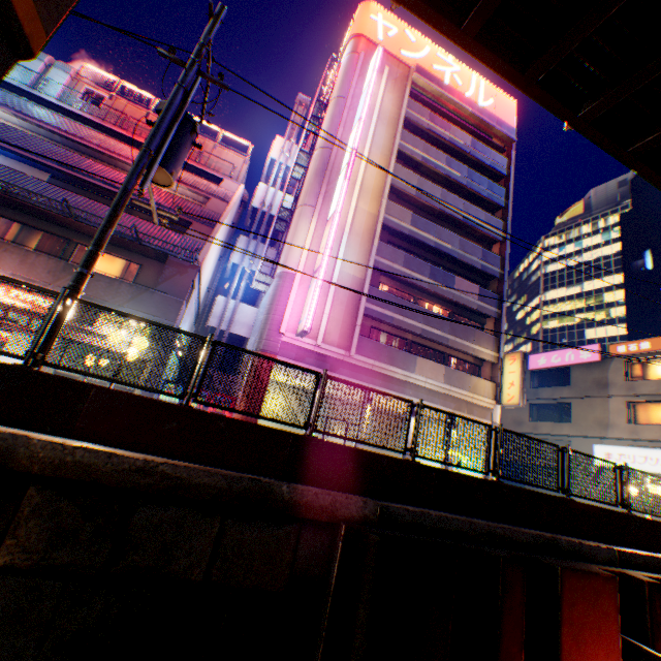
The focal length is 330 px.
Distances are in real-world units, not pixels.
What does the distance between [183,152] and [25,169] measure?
1509cm

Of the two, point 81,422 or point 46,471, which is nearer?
point 46,471

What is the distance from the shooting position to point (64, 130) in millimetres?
18391

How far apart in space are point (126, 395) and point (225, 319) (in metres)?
16.6

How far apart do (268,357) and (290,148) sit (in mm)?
23741

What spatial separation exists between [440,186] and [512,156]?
7.53 meters

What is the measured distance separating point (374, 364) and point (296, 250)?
24.9 ft

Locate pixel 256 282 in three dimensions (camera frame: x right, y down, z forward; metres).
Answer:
(-4.49, -2.92, 20.08)

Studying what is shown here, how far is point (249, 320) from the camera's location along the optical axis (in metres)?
21.5

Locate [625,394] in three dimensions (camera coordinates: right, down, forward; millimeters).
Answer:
(20799, 4480, 23312)

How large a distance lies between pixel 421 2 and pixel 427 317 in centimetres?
1550

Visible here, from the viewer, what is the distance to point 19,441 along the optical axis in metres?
4.01

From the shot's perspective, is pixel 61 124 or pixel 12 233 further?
pixel 61 124

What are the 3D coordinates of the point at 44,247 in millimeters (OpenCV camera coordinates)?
(-12603, -3669, 14586)

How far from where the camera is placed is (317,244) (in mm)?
18828

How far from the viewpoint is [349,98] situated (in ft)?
71.8

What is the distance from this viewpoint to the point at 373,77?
21031 millimetres

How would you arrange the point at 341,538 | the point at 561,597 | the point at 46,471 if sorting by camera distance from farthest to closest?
the point at 561,597
the point at 341,538
the point at 46,471

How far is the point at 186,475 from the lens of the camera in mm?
4574

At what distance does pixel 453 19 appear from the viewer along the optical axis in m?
6.79

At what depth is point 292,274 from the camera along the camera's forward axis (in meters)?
17.8

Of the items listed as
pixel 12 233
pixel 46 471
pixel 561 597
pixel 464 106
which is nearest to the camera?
pixel 46 471

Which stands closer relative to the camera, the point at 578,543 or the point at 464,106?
the point at 578,543
